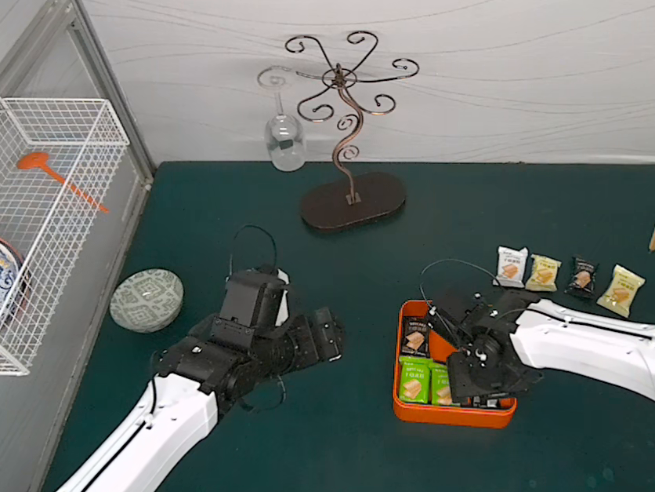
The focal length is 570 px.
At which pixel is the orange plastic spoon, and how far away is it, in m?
(35, 162), 0.794 m
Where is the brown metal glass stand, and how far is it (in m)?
(343, 206), 1.149 m
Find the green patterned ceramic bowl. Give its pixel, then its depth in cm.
(146, 300), 100.2 cm
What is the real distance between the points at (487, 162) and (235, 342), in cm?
80.1
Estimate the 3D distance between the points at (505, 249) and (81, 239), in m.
0.701
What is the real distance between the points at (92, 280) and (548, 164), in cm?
95.7
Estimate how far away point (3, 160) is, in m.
0.775
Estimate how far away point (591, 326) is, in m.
0.577
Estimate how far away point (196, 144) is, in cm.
121.5
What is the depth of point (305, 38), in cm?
97.1
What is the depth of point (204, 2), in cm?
98.6
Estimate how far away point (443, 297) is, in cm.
73.6
